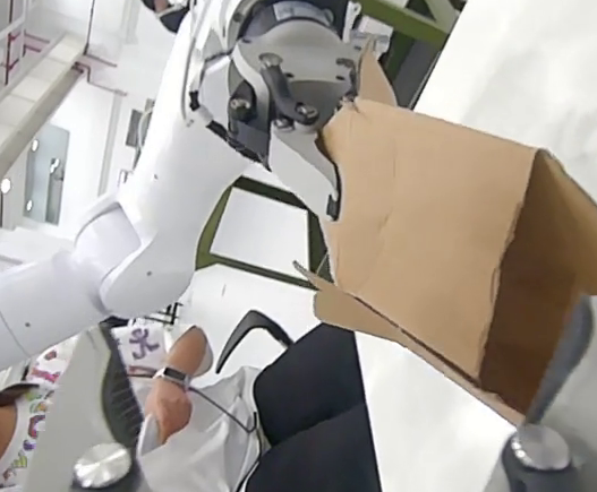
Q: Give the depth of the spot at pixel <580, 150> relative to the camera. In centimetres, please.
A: 34.9 centimetres.
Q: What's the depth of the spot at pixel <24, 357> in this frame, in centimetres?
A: 53.0 centimetres.
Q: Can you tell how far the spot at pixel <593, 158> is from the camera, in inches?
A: 13.2 inches.
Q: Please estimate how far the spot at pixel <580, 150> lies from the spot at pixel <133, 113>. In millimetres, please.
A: 6735 millimetres.
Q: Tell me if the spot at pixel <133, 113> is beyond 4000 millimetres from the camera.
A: Yes.
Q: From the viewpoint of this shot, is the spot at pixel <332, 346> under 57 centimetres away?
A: No.
